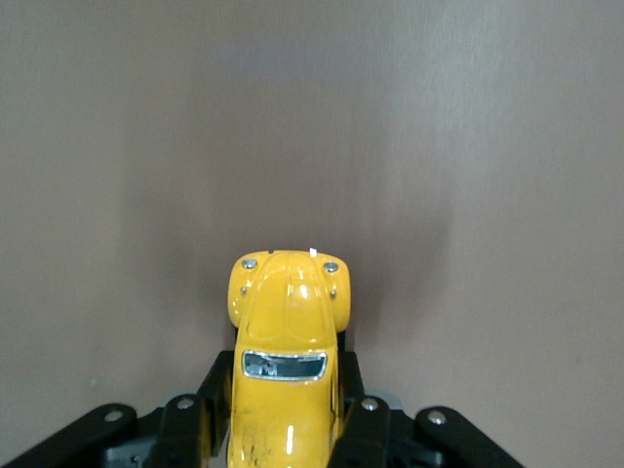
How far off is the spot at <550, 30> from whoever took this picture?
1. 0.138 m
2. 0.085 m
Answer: 1. 0.138 m
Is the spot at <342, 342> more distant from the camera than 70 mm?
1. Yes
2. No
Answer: 1. Yes
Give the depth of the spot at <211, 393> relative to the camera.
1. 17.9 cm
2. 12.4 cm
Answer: 2. 12.4 cm
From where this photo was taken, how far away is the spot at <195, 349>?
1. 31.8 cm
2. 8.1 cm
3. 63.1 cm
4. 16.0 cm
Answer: 4. 16.0 cm
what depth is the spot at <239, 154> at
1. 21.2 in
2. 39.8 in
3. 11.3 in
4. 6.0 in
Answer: 4. 6.0 in
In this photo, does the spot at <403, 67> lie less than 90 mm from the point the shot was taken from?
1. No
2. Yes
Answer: 1. No
